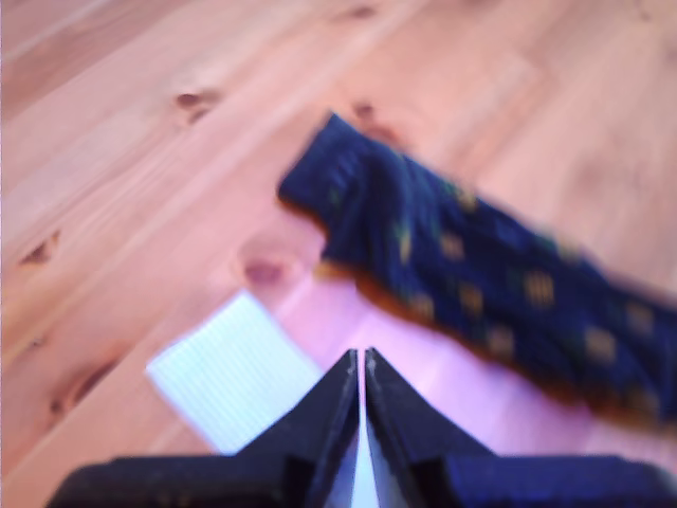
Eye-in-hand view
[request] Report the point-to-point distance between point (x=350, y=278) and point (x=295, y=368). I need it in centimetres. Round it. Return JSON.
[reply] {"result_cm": 7}
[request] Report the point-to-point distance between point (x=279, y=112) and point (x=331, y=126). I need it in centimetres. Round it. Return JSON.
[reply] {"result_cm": 5}
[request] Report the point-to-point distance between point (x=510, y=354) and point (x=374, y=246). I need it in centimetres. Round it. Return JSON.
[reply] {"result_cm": 10}
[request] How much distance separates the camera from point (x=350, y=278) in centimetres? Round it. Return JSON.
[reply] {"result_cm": 30}
